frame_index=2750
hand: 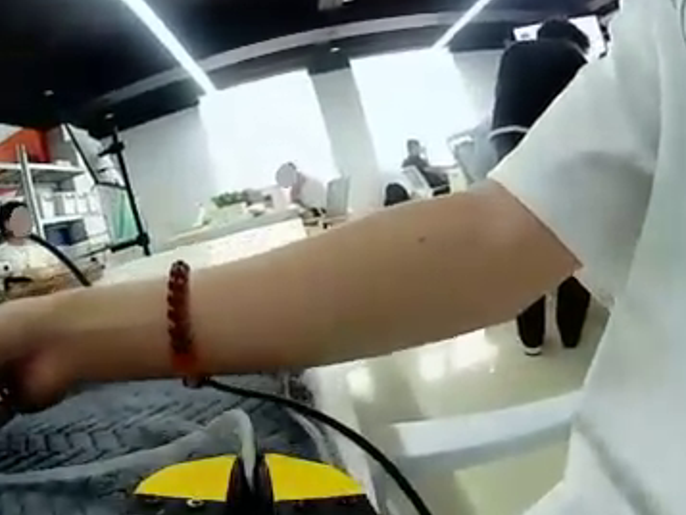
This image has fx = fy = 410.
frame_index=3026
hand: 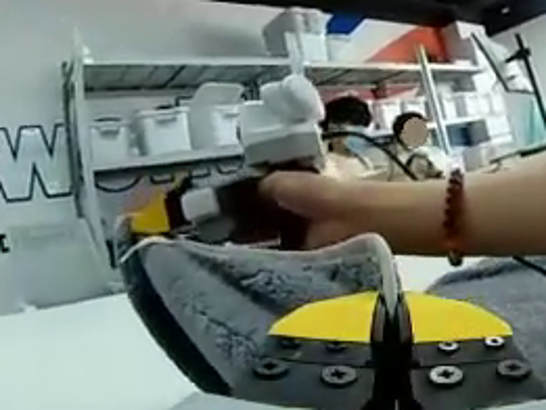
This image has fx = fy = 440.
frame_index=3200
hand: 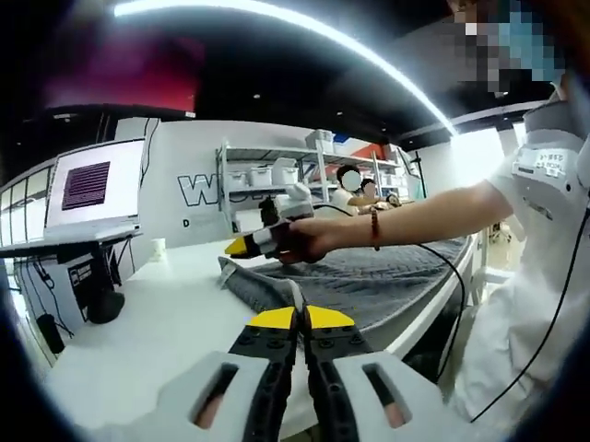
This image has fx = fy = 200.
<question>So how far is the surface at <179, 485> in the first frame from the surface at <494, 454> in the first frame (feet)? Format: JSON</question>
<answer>{"estimate_ft": 1.0}</answer>
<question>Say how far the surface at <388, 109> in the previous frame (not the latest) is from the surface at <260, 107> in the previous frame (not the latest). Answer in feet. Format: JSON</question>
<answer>{"estimate_ft": 10.8}</answer>
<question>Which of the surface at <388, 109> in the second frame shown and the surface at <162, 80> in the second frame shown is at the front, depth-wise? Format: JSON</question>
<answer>{"estimate": "surface at <162, 80> in the second frame shown"}</answer>
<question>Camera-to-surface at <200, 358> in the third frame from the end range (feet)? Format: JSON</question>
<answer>{"estimate_ft": 0.6}</answer>
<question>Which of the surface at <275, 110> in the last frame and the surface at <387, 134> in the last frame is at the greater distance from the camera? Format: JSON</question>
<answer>{"estimate": "surface at <387, 134> in the last frame"}</answer>
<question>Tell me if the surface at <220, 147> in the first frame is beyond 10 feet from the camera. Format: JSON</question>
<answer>{"estimate": true}</answer>
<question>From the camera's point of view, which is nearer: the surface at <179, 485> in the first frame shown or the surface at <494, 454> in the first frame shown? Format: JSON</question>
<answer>{"estimate": "surface at <179, 485> in the first frame shown"}</answer>
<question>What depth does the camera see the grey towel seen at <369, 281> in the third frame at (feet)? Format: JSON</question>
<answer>{"estimate_ft": 0.8}</answer>
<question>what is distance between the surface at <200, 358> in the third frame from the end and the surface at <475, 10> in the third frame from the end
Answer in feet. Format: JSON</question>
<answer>{"estimate_ft": 17.7}</answer>
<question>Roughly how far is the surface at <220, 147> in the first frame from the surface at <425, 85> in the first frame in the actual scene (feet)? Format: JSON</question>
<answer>{"estimate_ft": 10.9}</answer>
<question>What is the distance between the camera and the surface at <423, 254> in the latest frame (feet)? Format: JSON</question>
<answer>{"estimate_ft": 1.1}</answer>
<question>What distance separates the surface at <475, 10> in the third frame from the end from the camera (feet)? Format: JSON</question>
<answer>{"estimate_ft": 13.8}</answer>
